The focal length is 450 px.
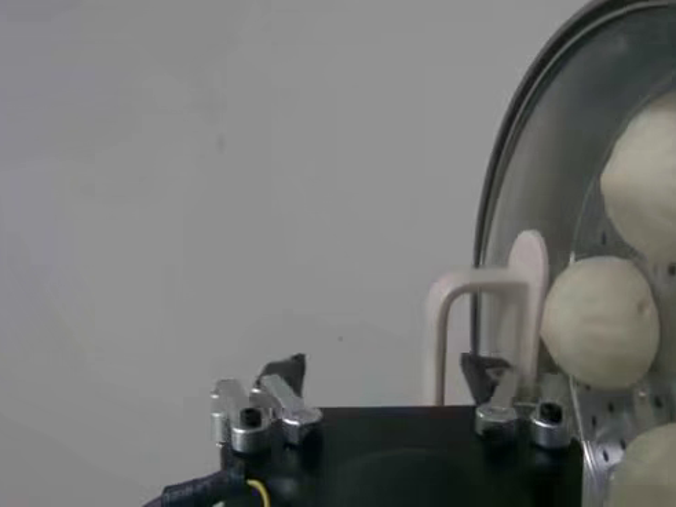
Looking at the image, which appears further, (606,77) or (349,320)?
(349,320)

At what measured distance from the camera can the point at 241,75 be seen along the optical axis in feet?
1.67

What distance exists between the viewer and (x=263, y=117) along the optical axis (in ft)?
1.69

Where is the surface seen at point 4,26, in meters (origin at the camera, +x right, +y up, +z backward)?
(-0.368, 0.251, -0.521)

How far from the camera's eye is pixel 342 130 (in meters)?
0.51

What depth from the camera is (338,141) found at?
0.52 metres

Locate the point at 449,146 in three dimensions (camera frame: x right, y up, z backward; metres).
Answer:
(0.129, 0.123, -0.515)

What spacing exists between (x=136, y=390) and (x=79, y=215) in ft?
0.71

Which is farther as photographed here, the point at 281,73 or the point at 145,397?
the point at 145,397

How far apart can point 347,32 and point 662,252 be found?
42.0cm

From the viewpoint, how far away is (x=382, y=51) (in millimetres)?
505

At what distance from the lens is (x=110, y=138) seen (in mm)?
525

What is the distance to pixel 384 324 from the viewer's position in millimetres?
536

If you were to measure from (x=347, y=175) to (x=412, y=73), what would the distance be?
0.14 meters

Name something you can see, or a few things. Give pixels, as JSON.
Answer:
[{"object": "cream arched handle", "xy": [471, 306]}]

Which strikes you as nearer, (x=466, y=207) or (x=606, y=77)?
(x=606, y=77)

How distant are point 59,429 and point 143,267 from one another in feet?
0.74

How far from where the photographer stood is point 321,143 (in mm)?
516
